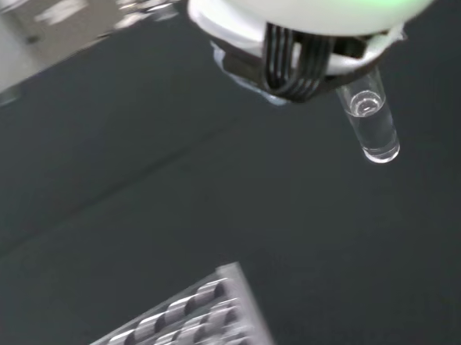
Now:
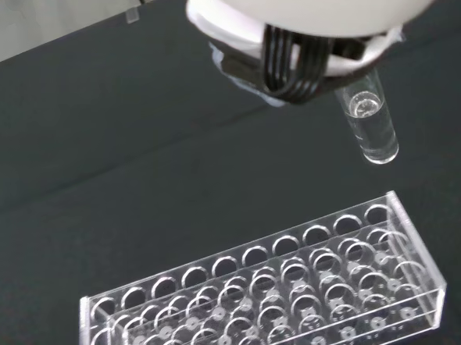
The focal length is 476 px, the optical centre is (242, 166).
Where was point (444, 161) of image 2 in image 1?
[292, 215]
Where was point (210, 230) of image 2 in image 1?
[74, 326]
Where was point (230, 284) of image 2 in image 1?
out of view
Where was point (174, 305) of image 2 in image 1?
out of view
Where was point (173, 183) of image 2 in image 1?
[36, 280]
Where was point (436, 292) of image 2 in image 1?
out of view
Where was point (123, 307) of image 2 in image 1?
out of view
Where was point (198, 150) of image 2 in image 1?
[61, 238]
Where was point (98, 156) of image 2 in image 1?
out of view
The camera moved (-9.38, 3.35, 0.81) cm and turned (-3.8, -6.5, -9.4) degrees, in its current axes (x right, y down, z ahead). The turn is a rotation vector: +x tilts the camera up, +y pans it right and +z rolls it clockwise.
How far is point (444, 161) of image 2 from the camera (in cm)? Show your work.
In image 1: (292, 215)
Lens distortion: small
Corrected for the turn = (292, 215) rotated by (3.8, 6.5, 9.4) degrees = (341, 196)
Shift in x = 341 − 444 = -103 px
Pixels from centre = 341 − 242 = 99 px
Depth = (focal length × move right − pixels from centre × move ahead) / shift = (476 × (-9.38) − 99 × 0.81) / (-103) = (-4464.88 − 80.19) / (-103) = -4545.07 / (-103) = 44.1 cm
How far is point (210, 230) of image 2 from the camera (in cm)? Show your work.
In image 1: (74, 326)
Lens distortion: small
Corrected for the turn = (74, 326) rotated by (3.8, 6.5, 9.4) degrees = (115, 263)
Shift in x = 115 − 210 = -95 px
Pixels from centre = 115 − 242 = -127 px
Depth = (focal length × move right − pixels from centre × move ahead) / shift = (476 × (-9.38) − (-127) × 0.81) / (-95) = (-4464.88 − (-102.87)) / (-95) = -4362.01 / (-95) = 45.9 cm
